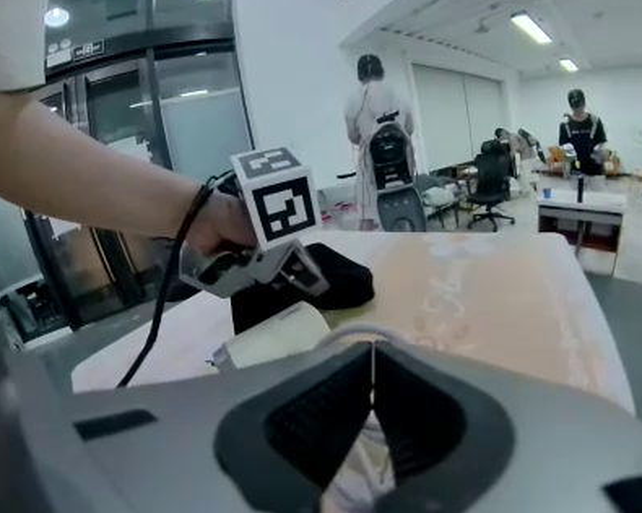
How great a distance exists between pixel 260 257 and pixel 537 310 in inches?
13.01

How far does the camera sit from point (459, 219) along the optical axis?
10.498 feet

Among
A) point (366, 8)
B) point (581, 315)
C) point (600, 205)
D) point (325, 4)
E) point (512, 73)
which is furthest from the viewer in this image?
point (512, 73)

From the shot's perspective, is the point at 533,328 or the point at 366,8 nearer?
the point at 533,328

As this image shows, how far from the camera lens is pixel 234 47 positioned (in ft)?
6.954

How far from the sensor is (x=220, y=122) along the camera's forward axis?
2391 mm

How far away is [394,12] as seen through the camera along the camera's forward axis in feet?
5.312

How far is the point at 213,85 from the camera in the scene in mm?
2241

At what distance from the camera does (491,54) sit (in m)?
2.819

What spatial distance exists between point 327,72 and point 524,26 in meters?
2.409

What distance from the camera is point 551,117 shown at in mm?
3212

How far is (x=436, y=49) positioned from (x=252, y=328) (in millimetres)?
4577

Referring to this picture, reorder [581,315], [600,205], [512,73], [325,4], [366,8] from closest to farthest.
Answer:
[581,315] → [600,205] → [366,8] → [325,4] → [512,73]

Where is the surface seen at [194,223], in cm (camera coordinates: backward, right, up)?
(-23.4, -12.4, 2.9)

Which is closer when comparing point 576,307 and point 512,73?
point 576,307

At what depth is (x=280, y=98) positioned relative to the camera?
2.267 metres

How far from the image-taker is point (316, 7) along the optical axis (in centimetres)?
201.5

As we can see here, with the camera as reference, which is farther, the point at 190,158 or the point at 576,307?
the point at 190,158

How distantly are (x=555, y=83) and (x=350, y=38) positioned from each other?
4602 millimetres

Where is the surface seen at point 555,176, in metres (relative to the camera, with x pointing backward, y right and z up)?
(-3.787, 5.246, 1.707)

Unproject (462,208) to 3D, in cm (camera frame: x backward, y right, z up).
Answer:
(-350.6, 228.7, 74.8)

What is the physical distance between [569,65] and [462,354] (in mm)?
5707

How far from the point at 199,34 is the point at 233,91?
72.4cm
